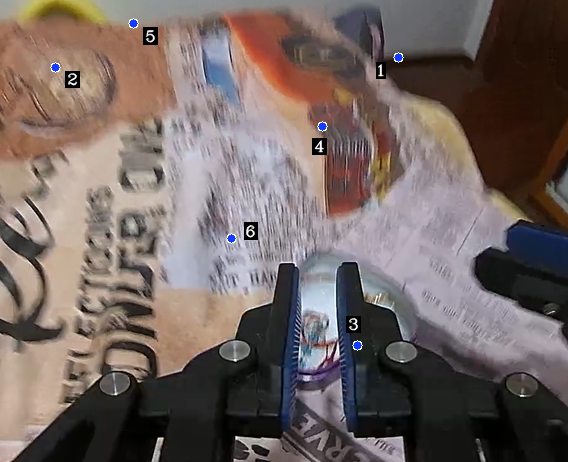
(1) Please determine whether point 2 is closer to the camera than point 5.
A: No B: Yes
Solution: B
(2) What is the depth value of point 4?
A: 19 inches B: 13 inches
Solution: A
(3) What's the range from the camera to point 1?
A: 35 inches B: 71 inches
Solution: B
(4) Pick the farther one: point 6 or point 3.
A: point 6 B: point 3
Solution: A
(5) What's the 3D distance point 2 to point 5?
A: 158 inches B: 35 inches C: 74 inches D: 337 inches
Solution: B
